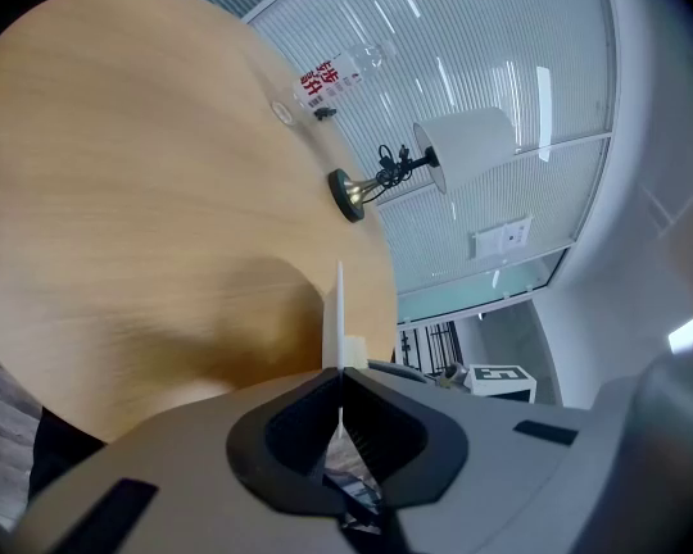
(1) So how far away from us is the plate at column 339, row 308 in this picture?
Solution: 12.4 cm
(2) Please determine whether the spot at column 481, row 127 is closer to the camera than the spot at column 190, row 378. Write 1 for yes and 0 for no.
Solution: 0
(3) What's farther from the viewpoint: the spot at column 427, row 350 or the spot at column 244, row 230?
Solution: the spot at column 427, row 350
